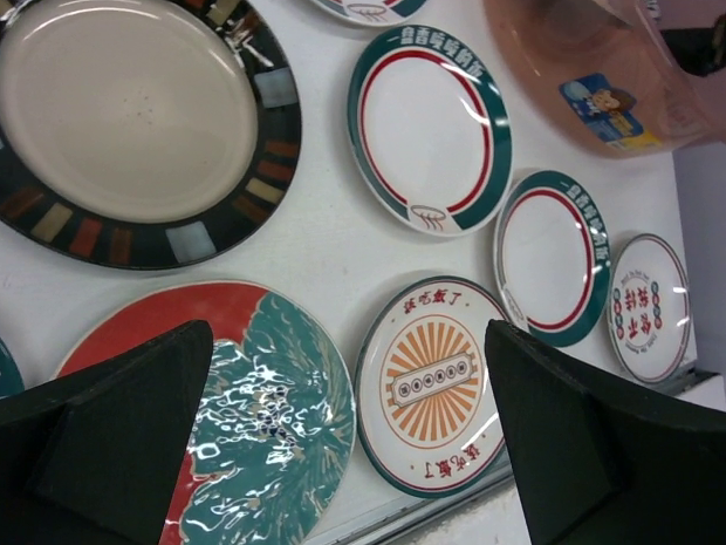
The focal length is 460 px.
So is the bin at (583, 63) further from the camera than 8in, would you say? yes
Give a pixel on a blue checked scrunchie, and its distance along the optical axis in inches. I'd need a view that shows the blue checked scrunchie, and this one doesn't.
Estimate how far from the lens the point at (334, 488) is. ~13.8in
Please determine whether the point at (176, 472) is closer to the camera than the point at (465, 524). yes
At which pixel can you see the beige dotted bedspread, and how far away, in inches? I don't see any beige dotted bedspread in this image.
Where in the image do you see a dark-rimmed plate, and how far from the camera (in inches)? (122, 121), 12.2in
